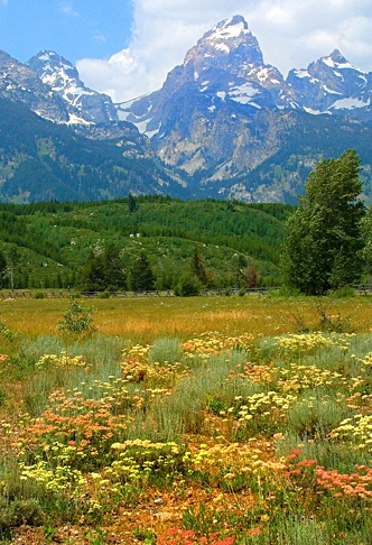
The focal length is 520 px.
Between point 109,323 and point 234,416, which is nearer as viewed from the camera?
point 234,416

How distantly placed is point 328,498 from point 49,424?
4.47m

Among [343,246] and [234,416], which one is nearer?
[234,416]

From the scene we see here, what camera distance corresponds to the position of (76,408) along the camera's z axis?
27.6 feet

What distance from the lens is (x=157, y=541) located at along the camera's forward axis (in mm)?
4915

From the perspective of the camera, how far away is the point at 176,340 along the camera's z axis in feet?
52.1

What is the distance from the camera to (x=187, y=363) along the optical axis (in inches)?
525

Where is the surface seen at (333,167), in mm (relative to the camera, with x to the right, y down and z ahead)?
(13226, -9347, 47964)

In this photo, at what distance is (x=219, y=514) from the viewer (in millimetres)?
5402

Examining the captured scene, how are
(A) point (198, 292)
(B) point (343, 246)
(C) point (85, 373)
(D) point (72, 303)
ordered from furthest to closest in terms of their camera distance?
(A) point (198, 292) > (B) point (343, 246) > (D) point (72, 303) > (C) point (85, 373)

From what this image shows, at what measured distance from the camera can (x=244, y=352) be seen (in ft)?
44.5

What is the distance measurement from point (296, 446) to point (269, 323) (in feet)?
52.4

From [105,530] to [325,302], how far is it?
104 feet

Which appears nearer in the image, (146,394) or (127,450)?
(127,450)

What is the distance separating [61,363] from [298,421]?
680 centimetres

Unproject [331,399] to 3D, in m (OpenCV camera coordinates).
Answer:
(2.54, 2.23, 9.09)

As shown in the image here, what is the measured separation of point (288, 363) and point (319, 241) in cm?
3478

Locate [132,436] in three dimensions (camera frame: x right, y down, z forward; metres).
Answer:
(-0.78, 2.42, 7.54)

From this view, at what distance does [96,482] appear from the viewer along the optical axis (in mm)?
6206

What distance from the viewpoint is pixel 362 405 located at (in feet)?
30.1

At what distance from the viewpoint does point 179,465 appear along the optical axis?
273 inches

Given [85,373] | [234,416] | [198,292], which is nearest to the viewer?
[234,416]

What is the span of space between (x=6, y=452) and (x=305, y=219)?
41.8 metres
